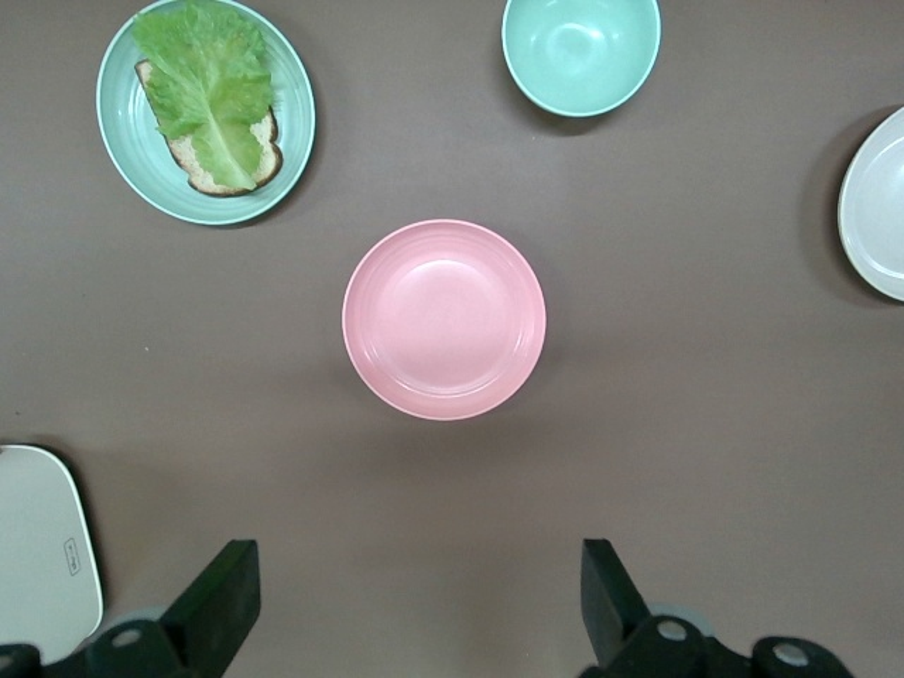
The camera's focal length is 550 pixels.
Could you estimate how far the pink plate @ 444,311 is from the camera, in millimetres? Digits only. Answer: 555
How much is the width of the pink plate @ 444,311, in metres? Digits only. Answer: 0.198
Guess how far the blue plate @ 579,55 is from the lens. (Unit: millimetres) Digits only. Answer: 504
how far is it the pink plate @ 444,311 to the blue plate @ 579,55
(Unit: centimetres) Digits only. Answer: 27.1
